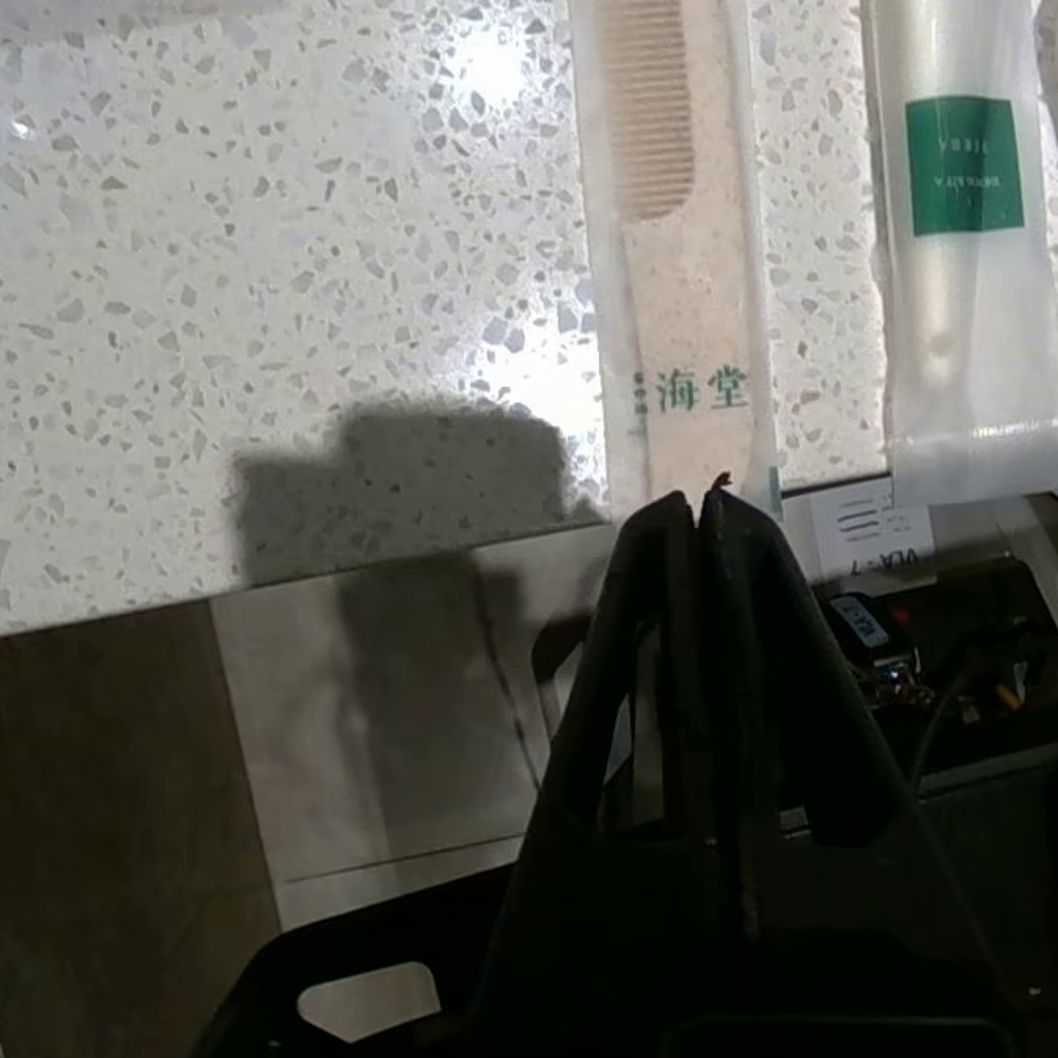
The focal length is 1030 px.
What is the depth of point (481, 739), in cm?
113.7
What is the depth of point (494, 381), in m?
0.22
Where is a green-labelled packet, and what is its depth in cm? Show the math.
Location: (966, 236)
Edge pixels: (886, 273), (1051, 264)
Size in the image = √((1051 - 886)² + (273 - 264)²) = 165 px
Real size ≈ 3.8 cm
Distance from the camera = focal length × real size / size in the image = 1030 × 3.8 / 165 = 23.7 cm
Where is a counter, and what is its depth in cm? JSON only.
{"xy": [79, 283], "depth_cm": 21.2}
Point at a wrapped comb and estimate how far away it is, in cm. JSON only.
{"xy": [679, 299], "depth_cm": 22.3}
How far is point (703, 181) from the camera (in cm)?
22.1
